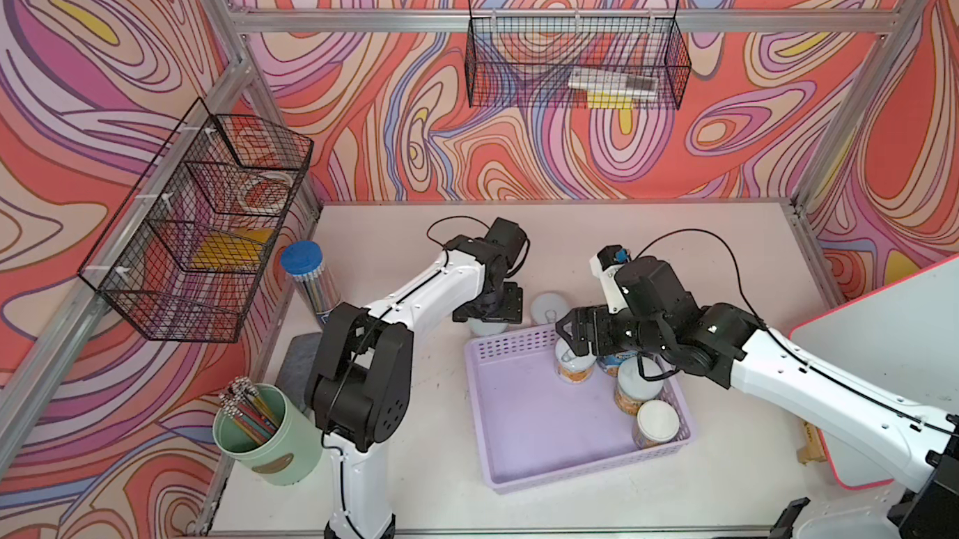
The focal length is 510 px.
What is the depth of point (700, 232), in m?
0.69
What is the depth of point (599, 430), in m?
0.89
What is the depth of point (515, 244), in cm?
79.7
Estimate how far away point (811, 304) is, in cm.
106.5
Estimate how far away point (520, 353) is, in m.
0.96
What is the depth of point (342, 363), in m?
0.52
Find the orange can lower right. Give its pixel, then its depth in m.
(656, 420), 0.812 m
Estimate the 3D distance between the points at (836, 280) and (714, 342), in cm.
76.8
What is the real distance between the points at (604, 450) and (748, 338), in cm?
42.3
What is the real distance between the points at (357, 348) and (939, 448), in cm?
55.3
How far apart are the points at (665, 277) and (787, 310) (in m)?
0.58
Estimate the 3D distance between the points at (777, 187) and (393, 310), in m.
1.05
